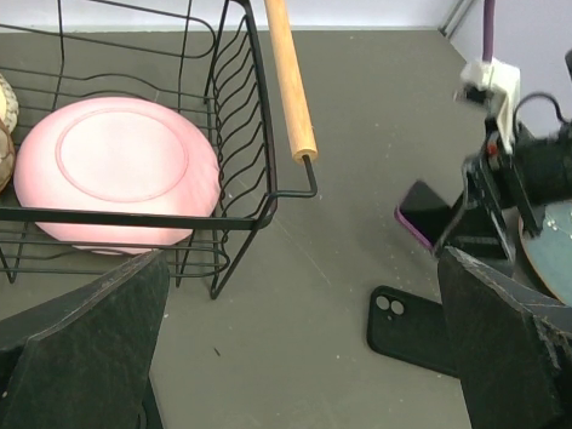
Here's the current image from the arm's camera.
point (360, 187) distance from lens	61.2 cm.
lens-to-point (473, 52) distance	97.0 cm.
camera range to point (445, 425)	45.6 cm.
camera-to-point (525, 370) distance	9.0 cm.
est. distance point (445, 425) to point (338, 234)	22.6 cm.
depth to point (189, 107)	59.9 cm.
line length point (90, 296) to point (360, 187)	52.8 cm.
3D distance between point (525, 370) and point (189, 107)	56.1 cm.
